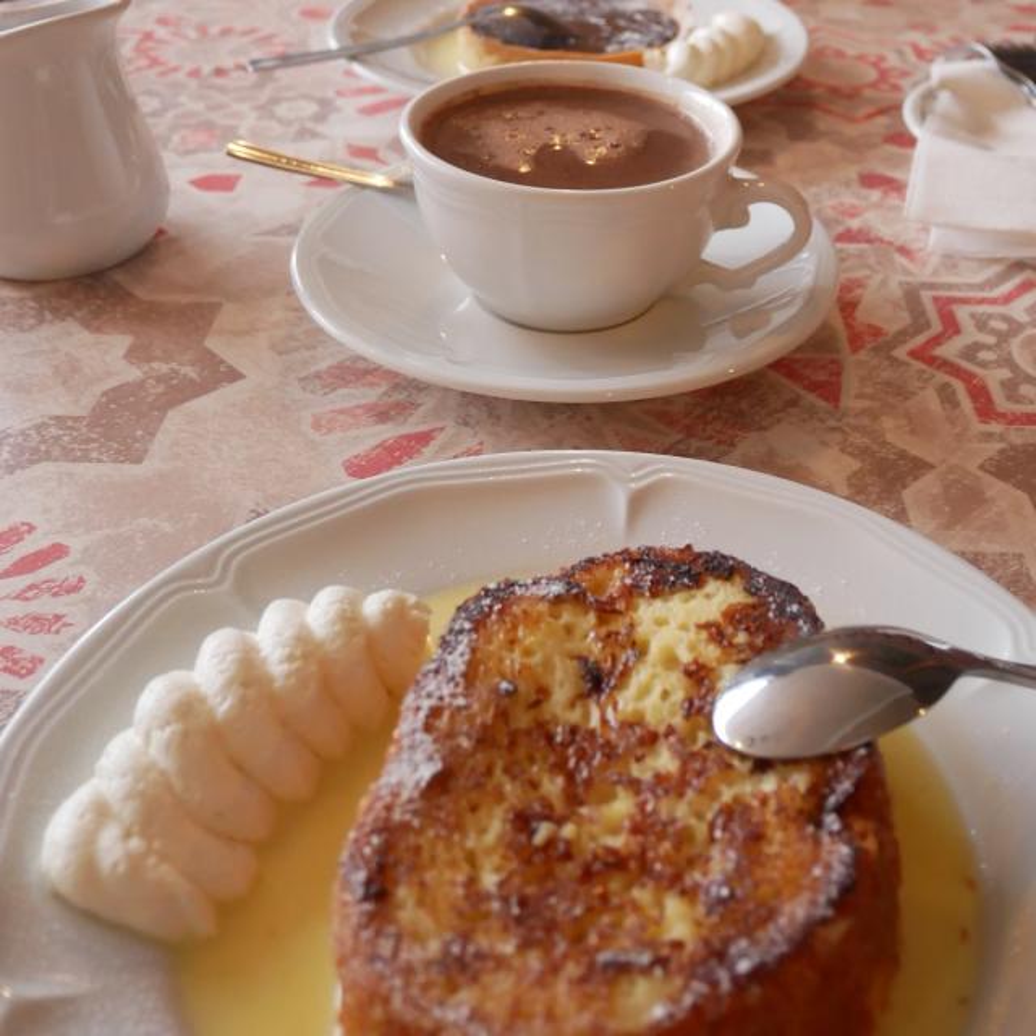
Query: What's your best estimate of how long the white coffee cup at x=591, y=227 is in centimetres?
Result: Estimated 10.6 centimetres.
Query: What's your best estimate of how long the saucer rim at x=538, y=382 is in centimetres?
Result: Estimated 13.1 centimetres.
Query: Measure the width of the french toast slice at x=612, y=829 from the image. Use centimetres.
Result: Somewhere near 9.3 centimetres.
